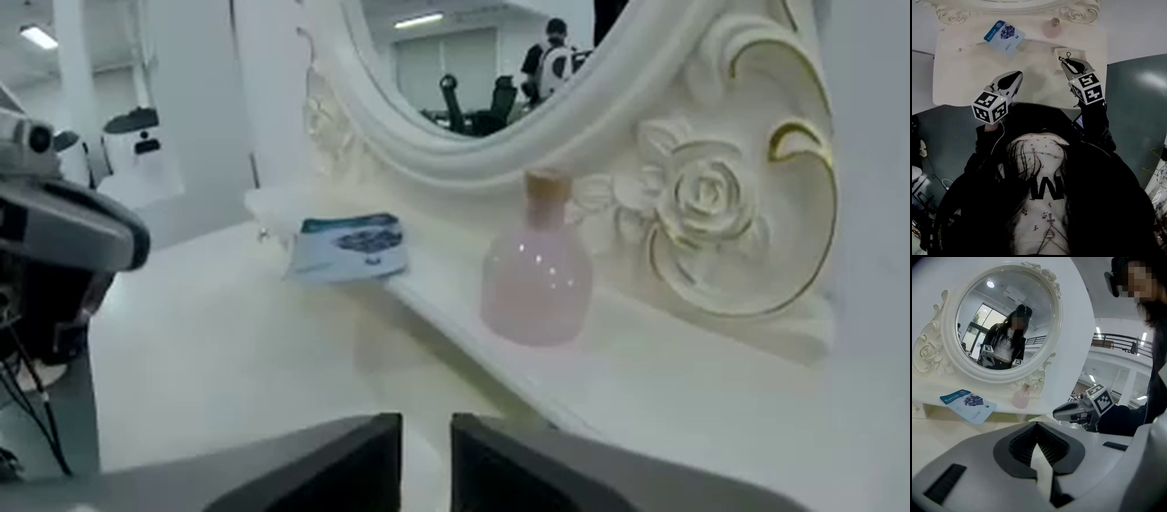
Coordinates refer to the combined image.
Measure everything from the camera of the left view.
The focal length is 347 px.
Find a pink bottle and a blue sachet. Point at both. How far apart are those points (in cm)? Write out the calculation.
Pink bottle: at (537, 271), depth ≈ 21.0 cm
Blue sachet: at (349, 247), depth ≈ 34.7 cm
Offset across the image ≈ 14.8 cm
Depth offset = 34.7 - 21.0 = 13.7 cm
Straight-line distance = √(offset across the image² + depth offset²) = √(14.8² + 13.7²) = 20.2 cm
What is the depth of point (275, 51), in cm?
73.7
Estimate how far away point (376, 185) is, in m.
0.468
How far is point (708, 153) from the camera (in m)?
0.175
